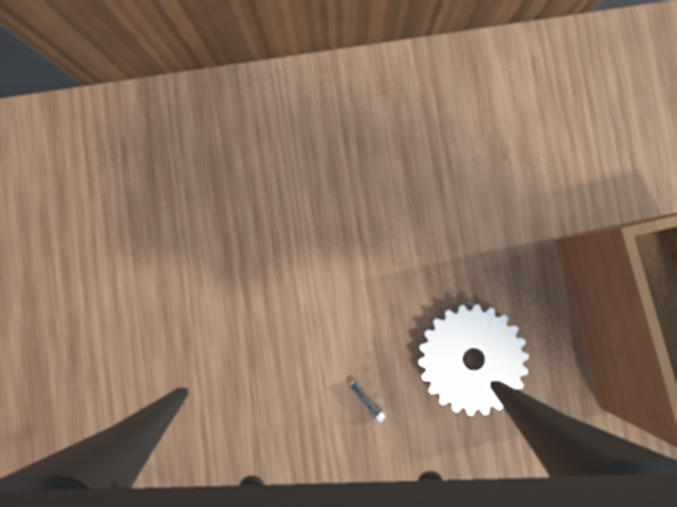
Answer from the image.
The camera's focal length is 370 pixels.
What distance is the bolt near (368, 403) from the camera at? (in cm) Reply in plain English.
About 21.2 cm.
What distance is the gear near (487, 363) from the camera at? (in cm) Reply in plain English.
About 20.4 cm.
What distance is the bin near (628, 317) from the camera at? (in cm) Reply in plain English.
About 17.6 cm.
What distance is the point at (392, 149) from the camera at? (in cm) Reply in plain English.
About 22.6 cm.
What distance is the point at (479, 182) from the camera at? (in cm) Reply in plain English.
About 22.4 cm.
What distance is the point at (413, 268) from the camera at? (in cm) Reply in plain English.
About 22.2 cm.
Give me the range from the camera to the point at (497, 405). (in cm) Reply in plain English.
I'd say 20.2 cm.
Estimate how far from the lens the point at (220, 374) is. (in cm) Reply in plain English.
Maybe 21.9 cm.
